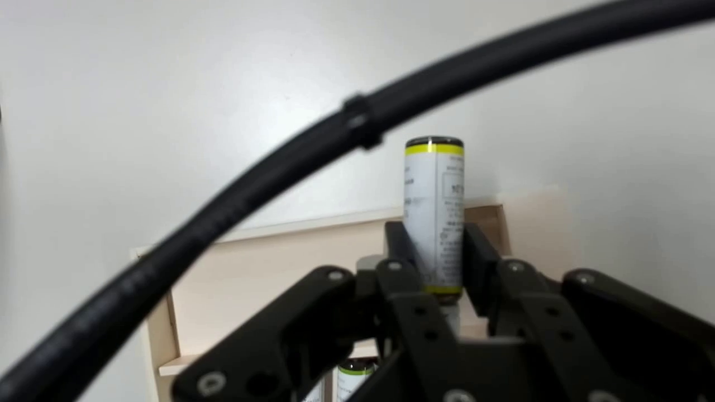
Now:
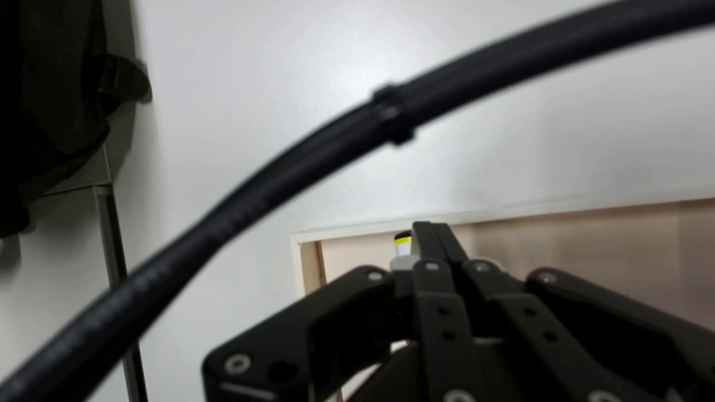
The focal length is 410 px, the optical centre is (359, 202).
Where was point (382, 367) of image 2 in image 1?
on the gripper
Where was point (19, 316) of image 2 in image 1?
out of view
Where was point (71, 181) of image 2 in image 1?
out of view
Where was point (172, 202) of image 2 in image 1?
[22, 222]
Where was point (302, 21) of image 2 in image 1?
[150, 57]
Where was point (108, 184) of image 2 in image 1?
out of view
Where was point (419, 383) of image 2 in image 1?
on the gripper
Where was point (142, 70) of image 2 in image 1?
out of view
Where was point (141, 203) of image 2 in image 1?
out of view
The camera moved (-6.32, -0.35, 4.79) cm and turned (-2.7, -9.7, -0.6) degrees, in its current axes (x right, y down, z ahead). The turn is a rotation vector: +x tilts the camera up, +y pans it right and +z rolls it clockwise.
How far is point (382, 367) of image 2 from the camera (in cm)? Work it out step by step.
Same point in image 1: it moves with the camera, so can't triangulate
Depth ≈ 8.9 cm
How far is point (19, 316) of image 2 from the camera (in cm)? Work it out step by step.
Same point in image 1: out of view, so can't triangulate
Depth ≈ 36.6 cm
